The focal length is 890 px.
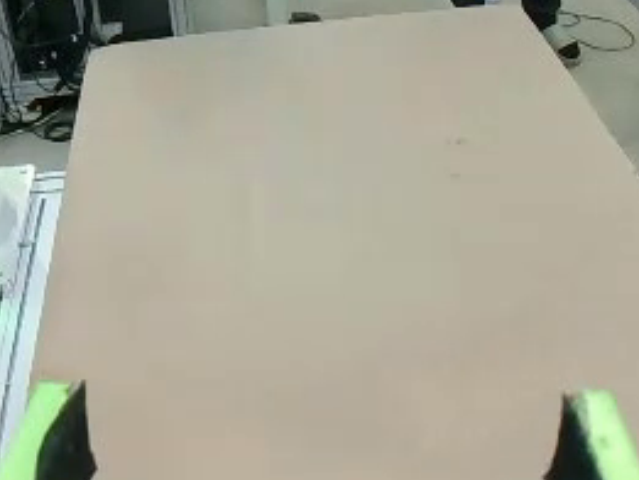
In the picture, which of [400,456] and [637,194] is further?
[637,194]

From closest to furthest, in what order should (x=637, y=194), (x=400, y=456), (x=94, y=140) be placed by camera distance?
(x=400, y=456), (x=637, y=194), (x=94, y=140)

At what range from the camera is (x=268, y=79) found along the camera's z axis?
3.435 ft

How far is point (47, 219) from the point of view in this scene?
112.4cm

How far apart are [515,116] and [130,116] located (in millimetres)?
452

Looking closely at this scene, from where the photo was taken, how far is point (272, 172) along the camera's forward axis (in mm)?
906

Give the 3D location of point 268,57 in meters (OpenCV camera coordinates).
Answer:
(-0.063, -0.225, 1.089)

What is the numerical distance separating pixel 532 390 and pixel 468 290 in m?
0.119

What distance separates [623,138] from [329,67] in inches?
54.94

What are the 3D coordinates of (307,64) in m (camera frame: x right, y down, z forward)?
(-0.014, -0.209, 1.056)

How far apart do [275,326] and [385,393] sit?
12.3cm

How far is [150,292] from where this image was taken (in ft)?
2.627

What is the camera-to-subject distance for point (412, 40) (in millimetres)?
1056

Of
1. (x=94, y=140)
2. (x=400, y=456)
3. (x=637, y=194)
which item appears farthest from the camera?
(x=94, y=140)

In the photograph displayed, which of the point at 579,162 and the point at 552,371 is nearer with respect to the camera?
the point at 552,371

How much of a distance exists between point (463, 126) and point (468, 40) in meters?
0.175

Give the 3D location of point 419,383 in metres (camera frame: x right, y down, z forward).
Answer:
(0.076, 0.109, 0.670)

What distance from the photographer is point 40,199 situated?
1164mm

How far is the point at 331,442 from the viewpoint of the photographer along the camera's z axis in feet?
2.114

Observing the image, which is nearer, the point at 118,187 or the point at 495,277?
the point at 495,277

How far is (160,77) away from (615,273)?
2.088 feet

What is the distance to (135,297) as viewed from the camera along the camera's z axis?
0.796m

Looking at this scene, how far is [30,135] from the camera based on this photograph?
98.01 inches
